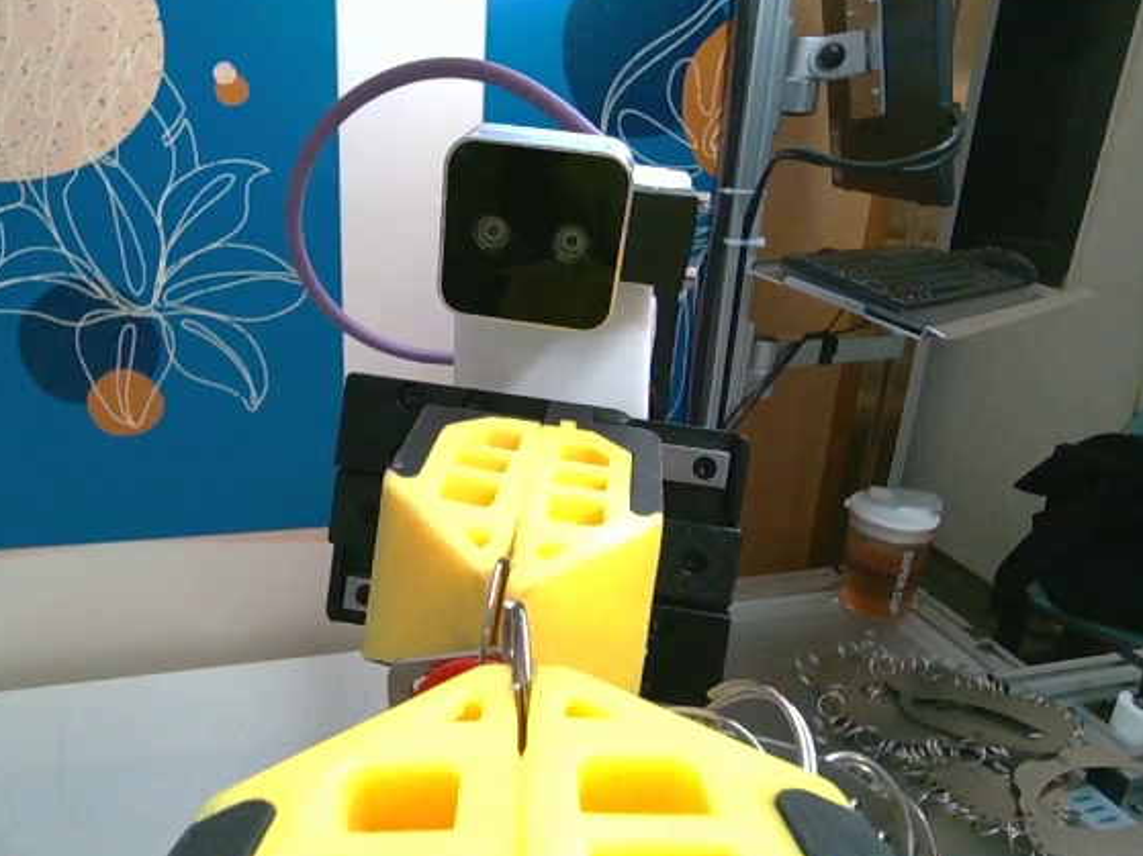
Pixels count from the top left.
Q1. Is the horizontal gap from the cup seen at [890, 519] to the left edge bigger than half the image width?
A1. yes

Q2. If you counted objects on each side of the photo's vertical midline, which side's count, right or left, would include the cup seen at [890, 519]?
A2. right

